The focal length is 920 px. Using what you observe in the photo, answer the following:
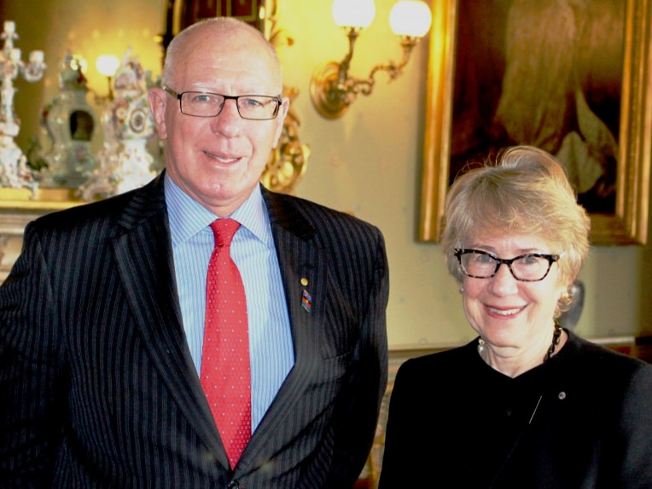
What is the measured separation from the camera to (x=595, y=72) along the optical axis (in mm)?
5897

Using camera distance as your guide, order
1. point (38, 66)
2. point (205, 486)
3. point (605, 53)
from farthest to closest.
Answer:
point (605, 53)
point (38, 66)
point (205, 486)

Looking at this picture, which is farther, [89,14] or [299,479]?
[89,14]

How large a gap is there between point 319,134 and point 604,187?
220cm

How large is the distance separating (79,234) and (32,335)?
0.24 m

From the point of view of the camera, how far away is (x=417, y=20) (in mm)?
4681

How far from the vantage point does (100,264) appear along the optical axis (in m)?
2.05

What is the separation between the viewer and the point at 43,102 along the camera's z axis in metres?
3.90

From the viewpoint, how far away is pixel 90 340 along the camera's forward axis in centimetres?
200

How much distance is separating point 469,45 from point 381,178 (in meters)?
0.94

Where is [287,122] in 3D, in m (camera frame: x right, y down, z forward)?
(-0.20, -0.62, 4.66)

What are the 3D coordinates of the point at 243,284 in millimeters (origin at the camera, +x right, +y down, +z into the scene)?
(-186, 91, 2079)

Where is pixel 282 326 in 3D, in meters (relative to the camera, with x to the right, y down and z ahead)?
(-0.10, 0.19, 2.10)

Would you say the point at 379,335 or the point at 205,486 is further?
the point at 379,335

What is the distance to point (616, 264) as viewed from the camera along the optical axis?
20.7ft

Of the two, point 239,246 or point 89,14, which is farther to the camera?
point 89,14

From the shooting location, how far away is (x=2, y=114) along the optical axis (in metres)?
3.75

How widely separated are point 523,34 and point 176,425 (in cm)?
424

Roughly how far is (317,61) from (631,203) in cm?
254

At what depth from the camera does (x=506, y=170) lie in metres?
2.07

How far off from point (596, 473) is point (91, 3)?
3.07m

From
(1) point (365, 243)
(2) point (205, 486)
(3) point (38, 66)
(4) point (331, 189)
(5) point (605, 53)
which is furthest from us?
(5) point (605, 53)

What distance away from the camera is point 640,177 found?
20.0 feet
